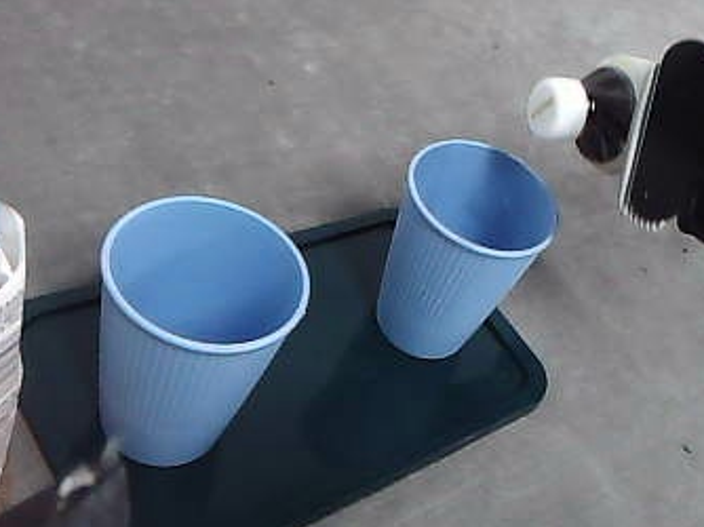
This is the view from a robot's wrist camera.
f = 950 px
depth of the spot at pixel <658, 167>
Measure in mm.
around 411 mm
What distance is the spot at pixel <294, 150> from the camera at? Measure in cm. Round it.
around 64 cm
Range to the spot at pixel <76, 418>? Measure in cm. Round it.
around 46 cm
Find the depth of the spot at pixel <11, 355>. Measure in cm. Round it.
around 32 cm
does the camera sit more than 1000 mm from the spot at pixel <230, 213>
no
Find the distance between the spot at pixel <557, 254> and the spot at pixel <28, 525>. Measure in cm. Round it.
around 56 cm
